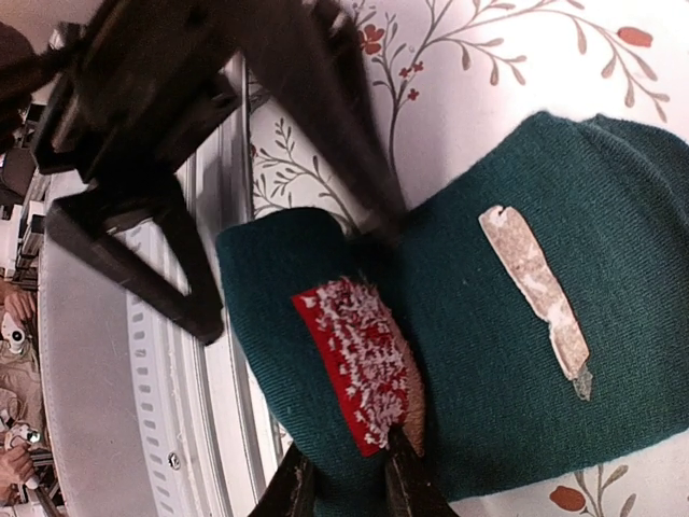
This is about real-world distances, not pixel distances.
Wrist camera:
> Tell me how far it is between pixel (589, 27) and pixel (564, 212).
62 mm.
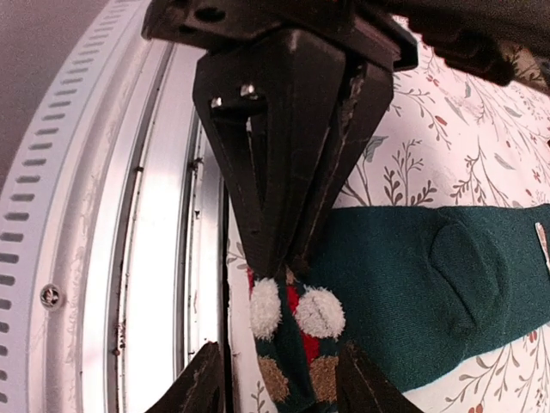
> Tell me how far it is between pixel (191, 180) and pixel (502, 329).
179 mm.
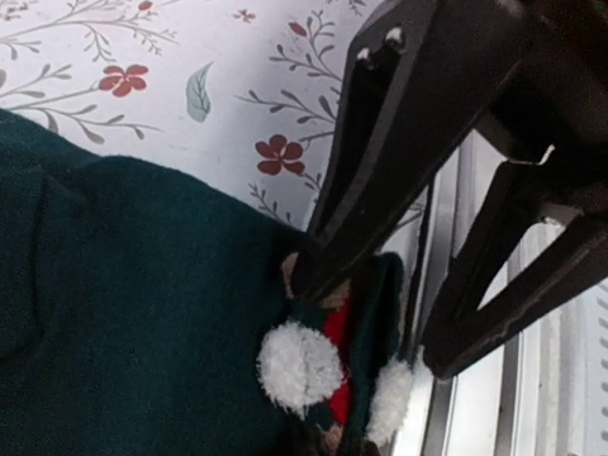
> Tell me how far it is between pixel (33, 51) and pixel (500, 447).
217 mm.
